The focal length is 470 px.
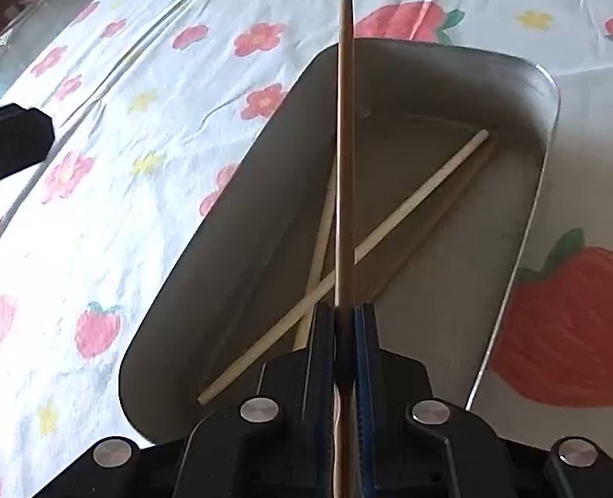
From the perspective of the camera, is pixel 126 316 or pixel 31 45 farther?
pixel 31 45

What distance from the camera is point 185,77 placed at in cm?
34.6

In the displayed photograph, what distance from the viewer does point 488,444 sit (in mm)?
71

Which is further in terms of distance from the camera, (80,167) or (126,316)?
(80,167)

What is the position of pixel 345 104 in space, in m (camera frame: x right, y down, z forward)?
(0.012, -0.047, 0.146)

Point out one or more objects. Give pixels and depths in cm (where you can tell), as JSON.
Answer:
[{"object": "pale chopstick", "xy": [347, 261], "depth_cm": 12.8}, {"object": "dark chopstick", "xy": [345, 116]}]

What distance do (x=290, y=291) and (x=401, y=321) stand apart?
2.18 inches

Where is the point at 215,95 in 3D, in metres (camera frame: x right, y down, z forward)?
(-0.066, -0.108, 0.321)

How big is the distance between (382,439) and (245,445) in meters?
0.024

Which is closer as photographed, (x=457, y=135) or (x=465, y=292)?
(x=465, y=292)

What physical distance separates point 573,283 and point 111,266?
249mm

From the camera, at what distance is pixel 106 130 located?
344mm

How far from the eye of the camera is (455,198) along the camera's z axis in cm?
22.2

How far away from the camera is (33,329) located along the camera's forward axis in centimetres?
26.3

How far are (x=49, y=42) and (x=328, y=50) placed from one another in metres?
0.486

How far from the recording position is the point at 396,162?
0.242 m

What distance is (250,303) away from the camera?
0.743ft

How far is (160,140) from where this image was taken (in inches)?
12.38
